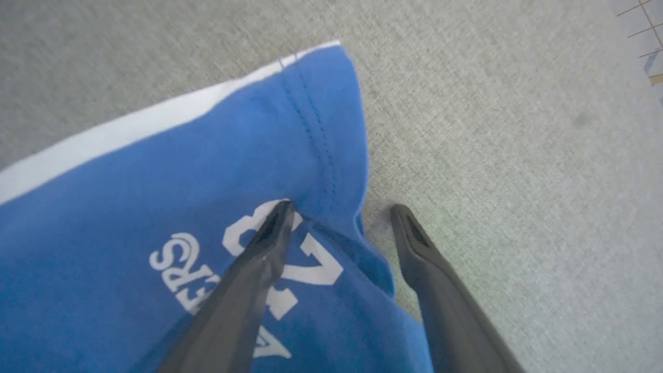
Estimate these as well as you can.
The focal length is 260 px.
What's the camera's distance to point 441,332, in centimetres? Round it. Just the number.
6

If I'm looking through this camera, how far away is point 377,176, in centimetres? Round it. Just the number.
10

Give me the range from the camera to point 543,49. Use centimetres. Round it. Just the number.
11

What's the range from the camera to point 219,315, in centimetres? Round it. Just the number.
6

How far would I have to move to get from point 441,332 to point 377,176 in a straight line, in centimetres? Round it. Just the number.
6

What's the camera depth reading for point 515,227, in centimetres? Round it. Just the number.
11

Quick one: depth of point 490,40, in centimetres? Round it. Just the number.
10

